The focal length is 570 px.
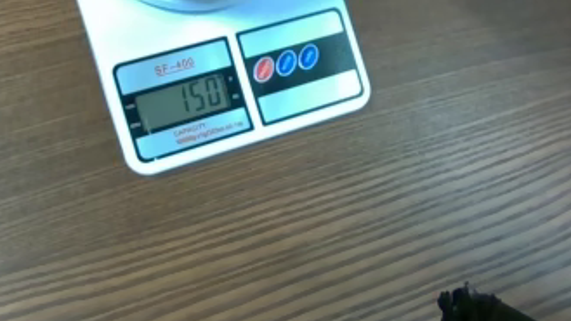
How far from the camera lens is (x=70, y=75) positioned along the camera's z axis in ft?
1.00

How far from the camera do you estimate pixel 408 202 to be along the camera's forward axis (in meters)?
0.36

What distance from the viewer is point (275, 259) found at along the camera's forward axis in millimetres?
330

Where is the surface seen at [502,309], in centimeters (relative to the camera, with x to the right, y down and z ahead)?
(3.2, 2.2, 9.3)

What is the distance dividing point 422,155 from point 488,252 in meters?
0.07

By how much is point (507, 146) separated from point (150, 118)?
0.775 ft

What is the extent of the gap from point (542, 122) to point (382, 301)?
167 mm

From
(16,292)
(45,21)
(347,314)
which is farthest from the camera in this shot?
(347,314)

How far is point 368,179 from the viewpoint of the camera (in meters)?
0.36

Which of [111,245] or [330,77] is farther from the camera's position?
[330,77]

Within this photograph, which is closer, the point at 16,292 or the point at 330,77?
the point at 16,292

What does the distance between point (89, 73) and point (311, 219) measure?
155 millimetres

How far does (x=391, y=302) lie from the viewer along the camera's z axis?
1.152 ft

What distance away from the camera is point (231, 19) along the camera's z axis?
1.033 ft

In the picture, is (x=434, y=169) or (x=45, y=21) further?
(x=434, y=169)

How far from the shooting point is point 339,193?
349mm

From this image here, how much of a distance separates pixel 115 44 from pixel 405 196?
0.647 feet

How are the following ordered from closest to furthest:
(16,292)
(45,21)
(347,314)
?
1. (16,292)
2. (45,21)
3. (347,314)

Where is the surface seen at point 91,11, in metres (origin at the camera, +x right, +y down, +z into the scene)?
(-0.105, -0.081, 0.289)

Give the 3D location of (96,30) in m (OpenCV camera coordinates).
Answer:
(-0.102, -0.070, 0.289)

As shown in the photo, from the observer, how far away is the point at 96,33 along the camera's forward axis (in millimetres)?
289

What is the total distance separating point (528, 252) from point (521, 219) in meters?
0.02

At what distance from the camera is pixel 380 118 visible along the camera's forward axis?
0.36 m
